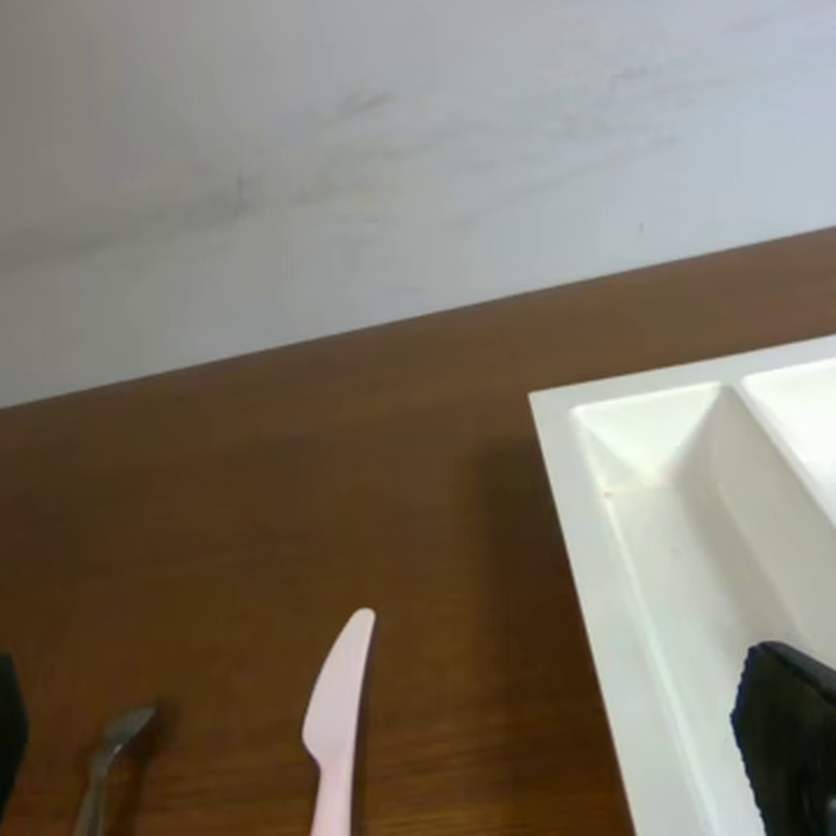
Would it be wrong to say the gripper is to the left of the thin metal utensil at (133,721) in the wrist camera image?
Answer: Yes.
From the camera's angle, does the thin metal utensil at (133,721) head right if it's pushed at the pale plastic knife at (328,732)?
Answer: Yes.
